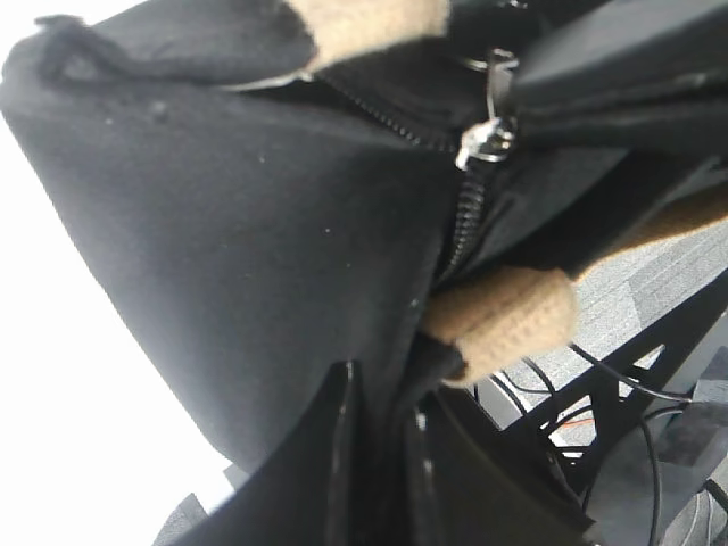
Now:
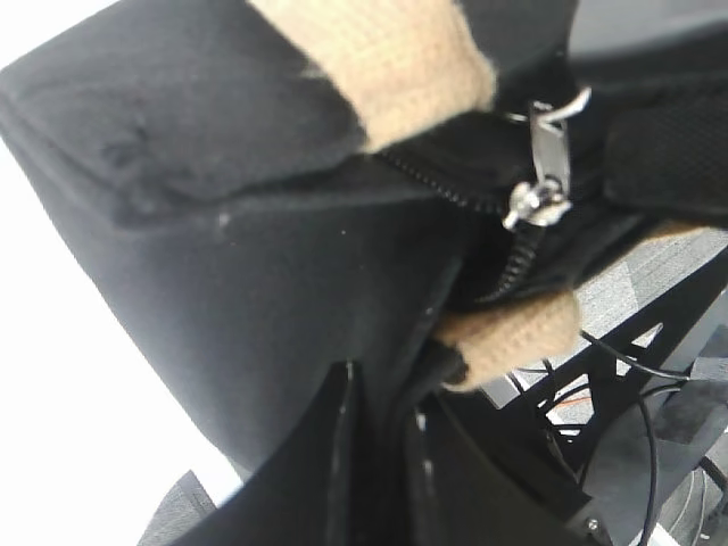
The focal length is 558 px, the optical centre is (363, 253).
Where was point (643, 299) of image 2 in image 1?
[646, 320]
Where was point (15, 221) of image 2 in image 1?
[24, 246]
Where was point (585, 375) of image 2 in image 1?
[588, 397]
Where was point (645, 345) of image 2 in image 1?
[647, 366]
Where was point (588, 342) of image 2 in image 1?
[590, 364]
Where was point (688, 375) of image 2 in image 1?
[690, 398]
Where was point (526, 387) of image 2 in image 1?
[528, 408]
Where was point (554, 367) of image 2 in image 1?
[556, 389]
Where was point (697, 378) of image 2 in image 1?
[699, 400]
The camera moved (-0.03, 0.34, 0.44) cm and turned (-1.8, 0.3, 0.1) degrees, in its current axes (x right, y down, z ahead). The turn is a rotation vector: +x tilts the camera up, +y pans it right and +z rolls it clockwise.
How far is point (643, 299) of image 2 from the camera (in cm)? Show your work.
Match in image 1: (646, 320)
Lens distortion: small
Without the rotation = (646, 320) rotated by (1.8, -0.3, -0.1) degrees = (642, 302)
Parallax in y = 302 - 299 = 3 px, too small to triangulate
Estimated depth ≈ 150.5 cm
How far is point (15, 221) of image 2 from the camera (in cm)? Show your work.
Match in image 1: (24, 246)
Lens distortion: small
Without the rotation = (24, 246) rotated by (1.8, -0.3, -0.1) degrees = (20, 229)
Parallax in y = 229 - 221 = 8 px, too small to triangulate
Estimated depth ≈ 25.7 cm
